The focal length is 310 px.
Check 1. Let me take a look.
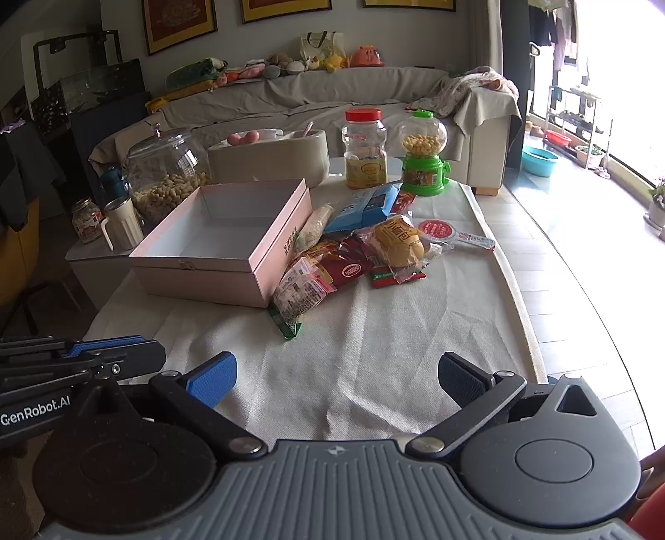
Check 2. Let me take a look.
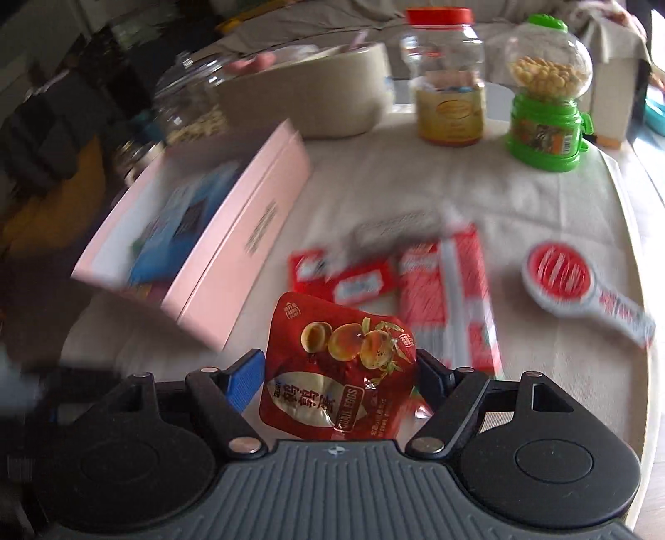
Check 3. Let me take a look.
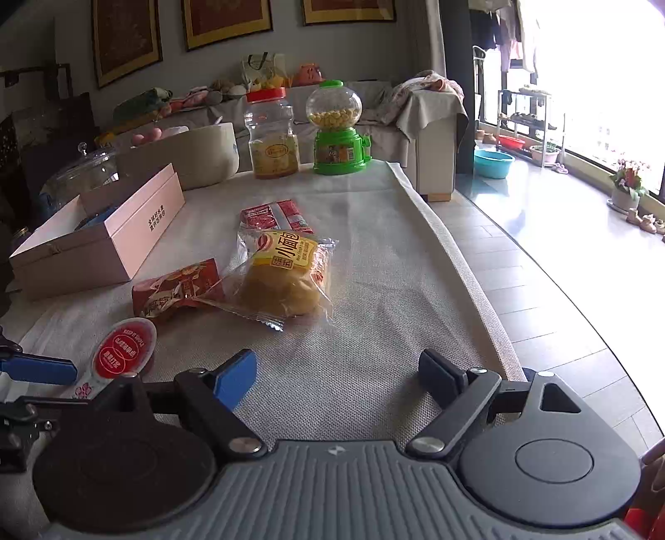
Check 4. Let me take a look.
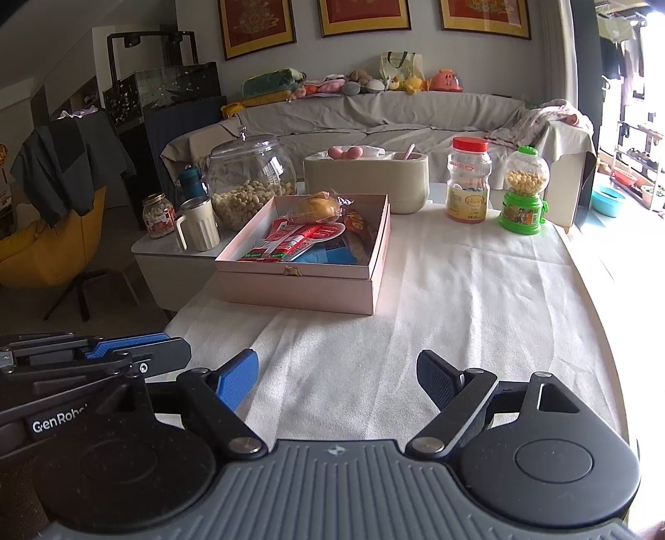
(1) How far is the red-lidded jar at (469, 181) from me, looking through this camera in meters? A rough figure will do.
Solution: 0.5
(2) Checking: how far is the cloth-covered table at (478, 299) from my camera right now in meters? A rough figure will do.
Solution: 0.4
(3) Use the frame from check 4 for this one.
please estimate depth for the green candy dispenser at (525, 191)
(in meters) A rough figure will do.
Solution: 0.4
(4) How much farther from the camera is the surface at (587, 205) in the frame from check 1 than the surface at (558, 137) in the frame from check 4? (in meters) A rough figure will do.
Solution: 0.4
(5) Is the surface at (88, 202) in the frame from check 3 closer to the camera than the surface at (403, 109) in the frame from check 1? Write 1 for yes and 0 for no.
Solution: 1
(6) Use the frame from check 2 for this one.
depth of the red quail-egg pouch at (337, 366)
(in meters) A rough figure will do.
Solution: 0.1
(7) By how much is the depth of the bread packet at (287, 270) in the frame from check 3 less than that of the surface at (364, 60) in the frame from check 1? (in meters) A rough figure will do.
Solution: 1.6
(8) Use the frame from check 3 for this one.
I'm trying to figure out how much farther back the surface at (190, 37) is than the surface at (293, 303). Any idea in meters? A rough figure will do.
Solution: 1.4
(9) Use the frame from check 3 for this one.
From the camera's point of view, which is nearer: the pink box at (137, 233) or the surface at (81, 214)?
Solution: pink box at (137, 233)
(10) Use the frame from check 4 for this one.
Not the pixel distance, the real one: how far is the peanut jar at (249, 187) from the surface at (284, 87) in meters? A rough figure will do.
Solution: 1.7
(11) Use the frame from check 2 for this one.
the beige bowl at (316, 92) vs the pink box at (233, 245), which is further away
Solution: beige bowl
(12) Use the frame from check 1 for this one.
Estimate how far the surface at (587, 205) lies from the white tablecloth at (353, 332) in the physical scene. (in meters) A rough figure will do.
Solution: 2.2
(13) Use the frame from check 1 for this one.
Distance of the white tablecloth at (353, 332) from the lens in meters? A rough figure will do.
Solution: 0.3
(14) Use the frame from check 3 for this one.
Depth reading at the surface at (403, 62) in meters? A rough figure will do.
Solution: 1.9
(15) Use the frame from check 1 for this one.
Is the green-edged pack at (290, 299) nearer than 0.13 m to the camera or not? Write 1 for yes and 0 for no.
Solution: 0
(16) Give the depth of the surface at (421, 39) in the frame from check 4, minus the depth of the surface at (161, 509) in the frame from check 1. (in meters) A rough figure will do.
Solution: 1.7
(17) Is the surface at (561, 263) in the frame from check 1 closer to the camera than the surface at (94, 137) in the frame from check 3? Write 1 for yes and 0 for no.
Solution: 1
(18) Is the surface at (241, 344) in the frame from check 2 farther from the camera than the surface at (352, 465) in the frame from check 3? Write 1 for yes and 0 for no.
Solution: 1
